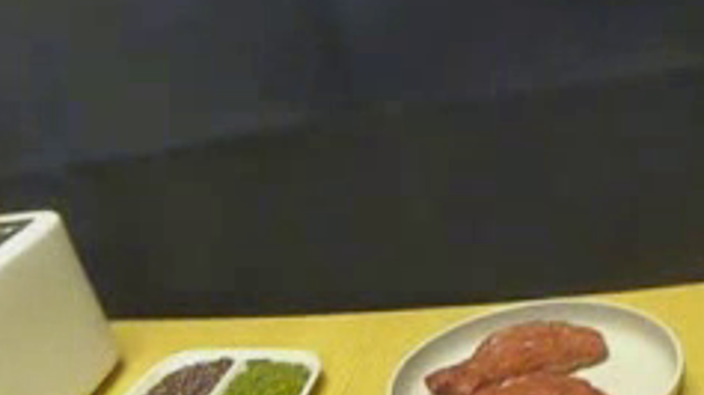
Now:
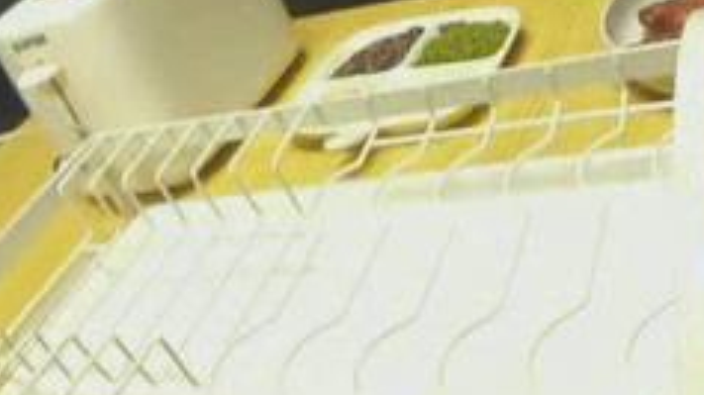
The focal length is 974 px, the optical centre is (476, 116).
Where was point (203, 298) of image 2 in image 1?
out of view
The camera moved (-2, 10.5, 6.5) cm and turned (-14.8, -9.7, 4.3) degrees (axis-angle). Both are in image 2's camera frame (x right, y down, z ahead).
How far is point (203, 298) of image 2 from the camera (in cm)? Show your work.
Same point in image 1: out of view, so can't triangulate
Estimated depth ≈ 48.3 cm
